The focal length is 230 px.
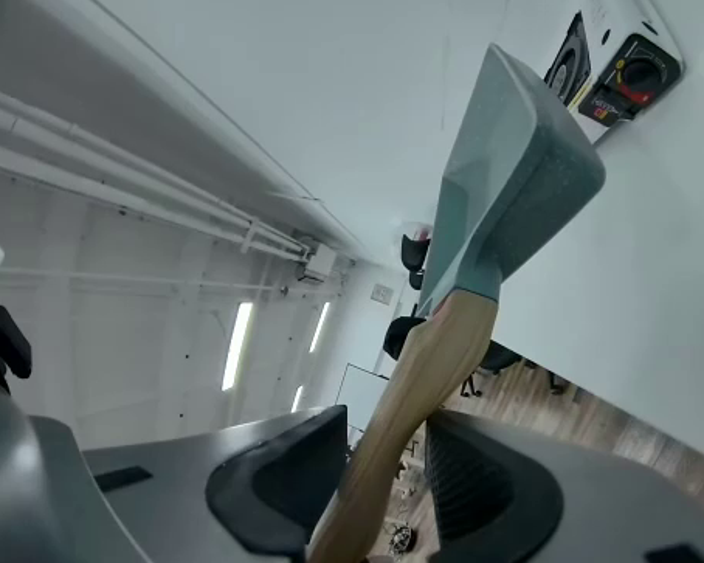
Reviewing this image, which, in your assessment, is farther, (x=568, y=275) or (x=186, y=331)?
(x=186, y=331)

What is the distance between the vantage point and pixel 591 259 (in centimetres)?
21.2

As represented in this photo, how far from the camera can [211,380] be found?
3.52m

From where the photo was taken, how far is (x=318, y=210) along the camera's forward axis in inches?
103.04

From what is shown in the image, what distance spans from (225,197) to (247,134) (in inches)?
77.47

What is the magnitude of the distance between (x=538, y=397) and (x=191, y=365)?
4156mm

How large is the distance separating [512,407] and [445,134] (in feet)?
6.30

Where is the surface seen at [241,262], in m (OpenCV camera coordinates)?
(-1.715, -0.298, 3.538)

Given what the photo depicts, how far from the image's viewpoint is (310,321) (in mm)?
5687

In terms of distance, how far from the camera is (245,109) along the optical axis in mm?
974

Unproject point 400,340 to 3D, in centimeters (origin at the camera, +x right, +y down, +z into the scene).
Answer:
(50.5, 62.0, 235.8)

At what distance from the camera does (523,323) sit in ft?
1.19

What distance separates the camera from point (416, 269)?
5.546 ft

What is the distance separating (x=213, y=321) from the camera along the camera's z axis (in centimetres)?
333.9

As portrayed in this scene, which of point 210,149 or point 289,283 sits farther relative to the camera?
point 289,283

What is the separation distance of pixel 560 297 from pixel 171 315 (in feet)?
11.70

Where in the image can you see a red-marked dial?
(630, 65)

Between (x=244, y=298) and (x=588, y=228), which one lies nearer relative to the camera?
(x=588, y=228)
